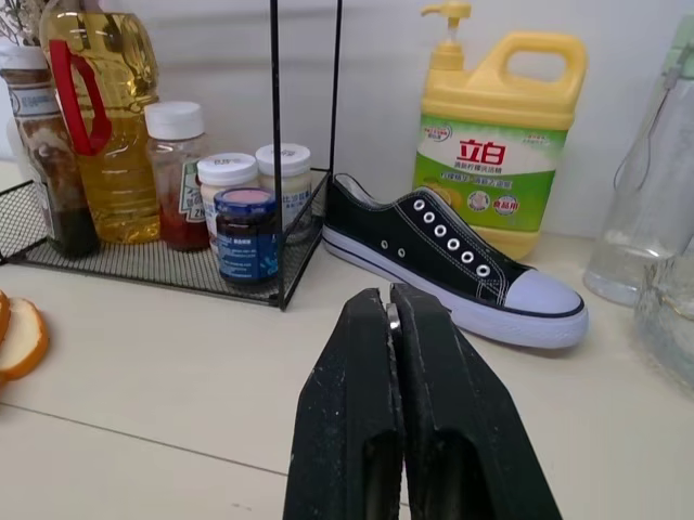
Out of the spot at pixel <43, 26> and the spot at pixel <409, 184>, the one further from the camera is the spot at pixel <409, 184>.
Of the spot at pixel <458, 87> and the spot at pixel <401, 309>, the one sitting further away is the spot at pixel <458, 87>.
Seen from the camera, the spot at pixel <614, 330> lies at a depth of 0.381 m.
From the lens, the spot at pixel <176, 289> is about 0.398 m away.
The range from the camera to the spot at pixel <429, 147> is 0.435 m.
